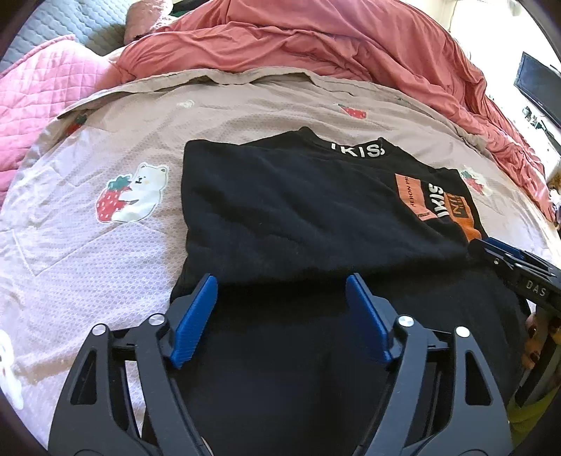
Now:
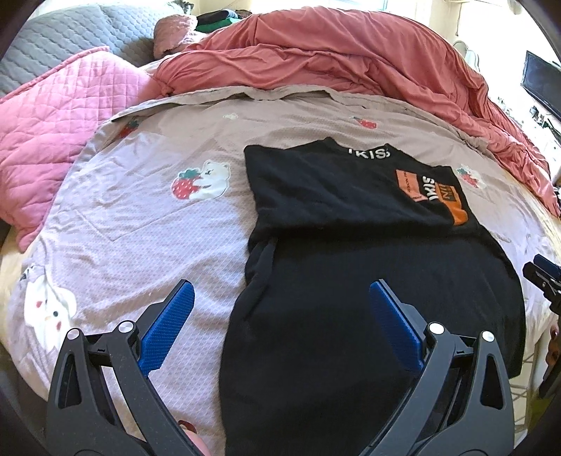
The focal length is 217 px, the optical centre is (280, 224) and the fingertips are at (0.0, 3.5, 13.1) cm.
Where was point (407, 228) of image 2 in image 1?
[417, 271]
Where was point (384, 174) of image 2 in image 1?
[379, 180]
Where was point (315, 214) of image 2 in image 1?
[271, 259]
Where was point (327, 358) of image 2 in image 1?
out of view
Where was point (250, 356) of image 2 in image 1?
out of view
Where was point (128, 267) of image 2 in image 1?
[45, 316]
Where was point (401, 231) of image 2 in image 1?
[408, 276]
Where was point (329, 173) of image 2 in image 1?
[301, 181]
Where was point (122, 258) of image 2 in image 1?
[41, 302]
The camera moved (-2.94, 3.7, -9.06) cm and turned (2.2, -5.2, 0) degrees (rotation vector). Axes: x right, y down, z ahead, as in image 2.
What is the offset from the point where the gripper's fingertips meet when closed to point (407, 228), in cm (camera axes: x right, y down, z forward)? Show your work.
Same point in image 1: (417, 271)
Lens distortion: too large to triangulate
Estimated depth ≈ 22.9 cm
Right of the camera ≈ 15.4 cm
Down from the camera ≈ 0.5 cm
Offset = (right, down, depth) − fingertips = (15.4, 0.5, 22.9) − (0.0, 3.5, 13.1) = (15.4, -3.0, 9.8) cm
Is that point where the fingertips would close? no
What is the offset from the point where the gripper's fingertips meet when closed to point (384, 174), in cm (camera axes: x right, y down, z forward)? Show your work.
Same point in image 1: (379, 180)
Lens distortion: too large to triangulate
Estimated depth ≈ 30.8 cm
Right of the camera ≈ 16.4 cm
Down from the camera ≈ -7.9 cm
Offset = (right, down, depth) − fingertips = (16.4, -7.9, 30.8) − (0.0, 3.5, 13.1) = (16.4, -11.4, 17.7) cm
Is that point where the fingertips would close? no
